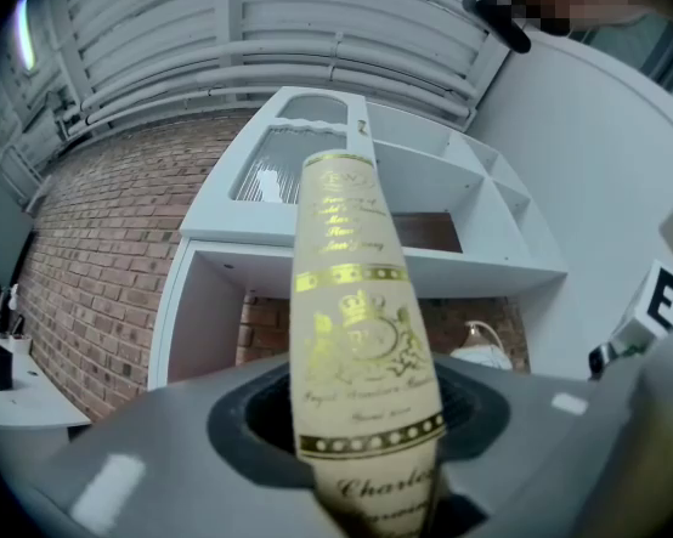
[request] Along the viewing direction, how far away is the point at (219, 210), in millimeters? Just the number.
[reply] 242
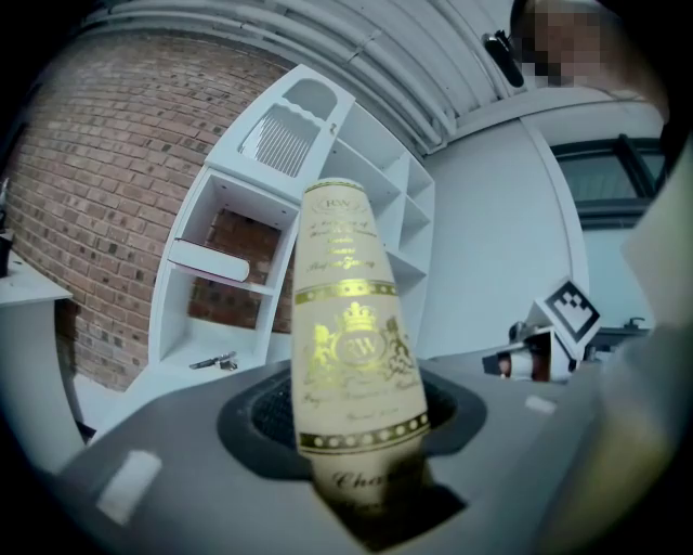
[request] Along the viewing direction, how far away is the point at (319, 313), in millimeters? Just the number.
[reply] 73
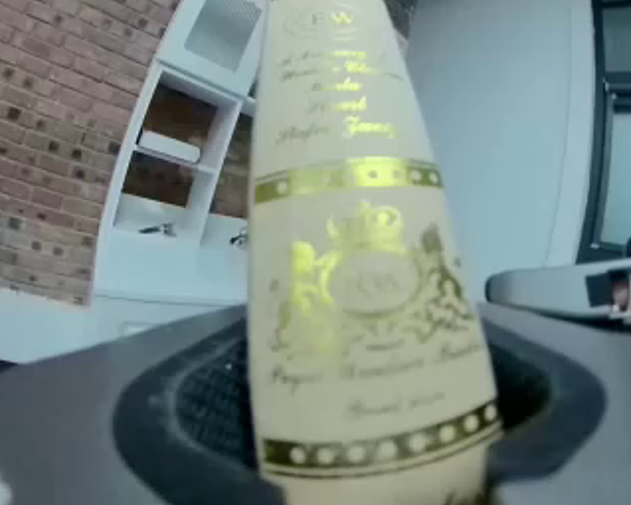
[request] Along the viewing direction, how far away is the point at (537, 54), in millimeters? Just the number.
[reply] 974
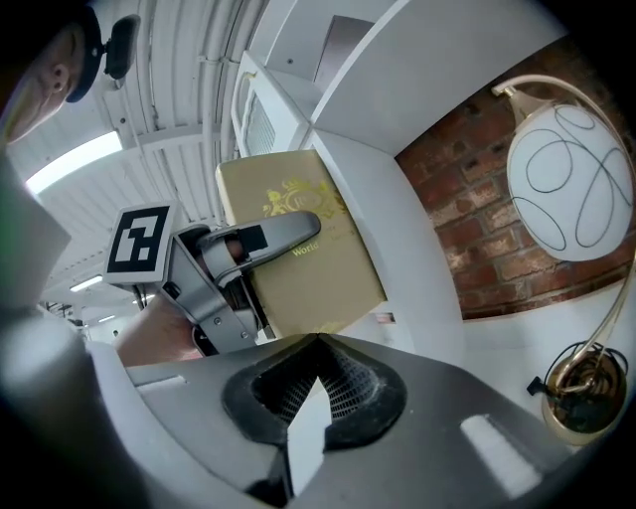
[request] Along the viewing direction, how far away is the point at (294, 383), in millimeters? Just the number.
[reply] 75
